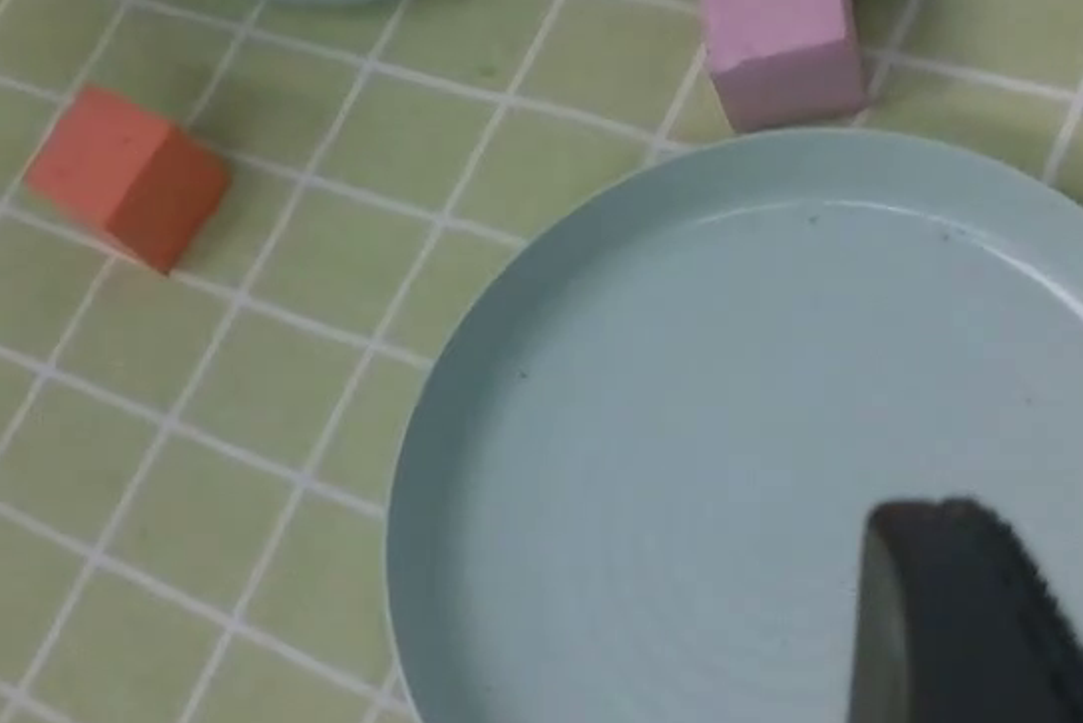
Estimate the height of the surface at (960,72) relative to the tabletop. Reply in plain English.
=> Relative to the tabletop, the height of the surface at (960,72) is 0 millimetres.
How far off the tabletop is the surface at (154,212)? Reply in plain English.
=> Measured up from the tabletop, the surface at (154,212) is at 20 millimetres.
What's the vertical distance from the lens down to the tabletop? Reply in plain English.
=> The camera is 393 millimetres above the tabletop.
